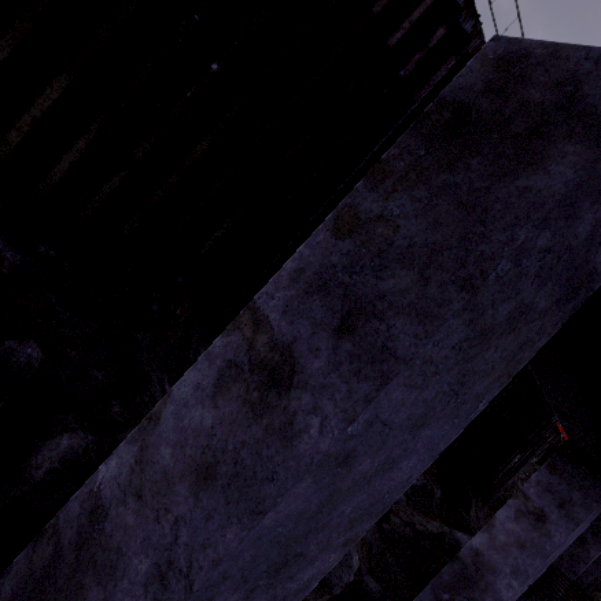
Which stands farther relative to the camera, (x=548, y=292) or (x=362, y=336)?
(x=548, y=292)

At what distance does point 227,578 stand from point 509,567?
4.93 m

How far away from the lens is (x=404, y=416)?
4.17 ft

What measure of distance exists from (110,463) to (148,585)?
0.46m

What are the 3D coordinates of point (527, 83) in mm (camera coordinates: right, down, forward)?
(690, -661, 1304)

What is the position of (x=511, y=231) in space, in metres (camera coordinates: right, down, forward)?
(0.54, -0.18, 1.13)

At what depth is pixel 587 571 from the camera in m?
12.1

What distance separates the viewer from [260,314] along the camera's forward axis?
1.50 m

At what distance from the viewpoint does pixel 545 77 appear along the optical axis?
4.19 ft

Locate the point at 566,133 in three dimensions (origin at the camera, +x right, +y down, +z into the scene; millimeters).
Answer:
(713, -448, 1160)

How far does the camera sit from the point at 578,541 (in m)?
8.59

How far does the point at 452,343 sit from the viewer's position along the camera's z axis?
46.9 inches

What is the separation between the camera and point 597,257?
1385mm

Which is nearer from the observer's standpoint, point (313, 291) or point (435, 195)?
point (435, 195)

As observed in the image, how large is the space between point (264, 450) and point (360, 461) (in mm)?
277

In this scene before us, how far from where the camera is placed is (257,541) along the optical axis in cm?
121

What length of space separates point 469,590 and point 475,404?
15.5ft

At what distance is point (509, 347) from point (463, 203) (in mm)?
495

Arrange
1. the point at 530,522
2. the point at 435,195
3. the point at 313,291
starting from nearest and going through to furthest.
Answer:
the point at 435,195
the point at 313,291
the point at 530,522

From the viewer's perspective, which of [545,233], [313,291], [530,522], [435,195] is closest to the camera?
[545,233]

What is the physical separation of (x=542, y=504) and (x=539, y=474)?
0.31 meters

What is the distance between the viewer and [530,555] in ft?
16.0

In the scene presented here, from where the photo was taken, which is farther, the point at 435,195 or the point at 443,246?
the point at 435,195
